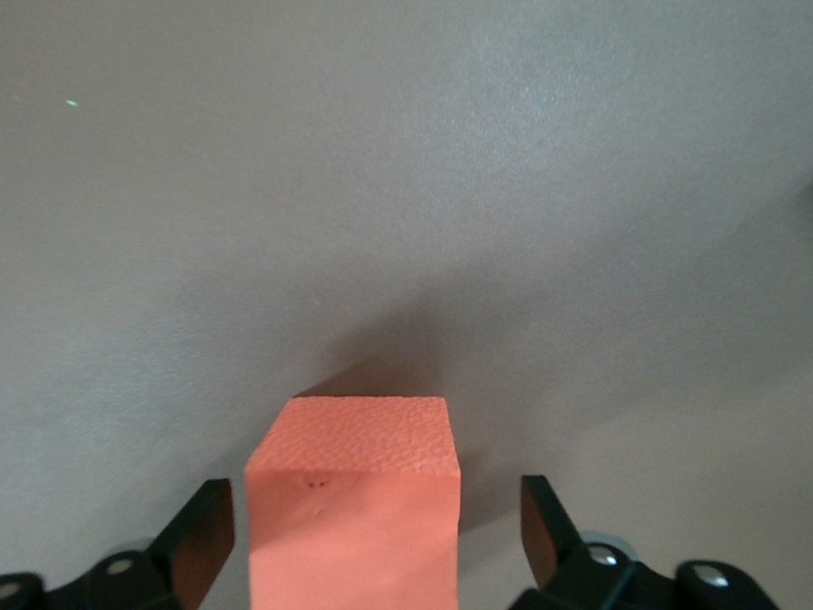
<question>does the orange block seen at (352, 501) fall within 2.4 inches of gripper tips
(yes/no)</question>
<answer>Yes</answer>
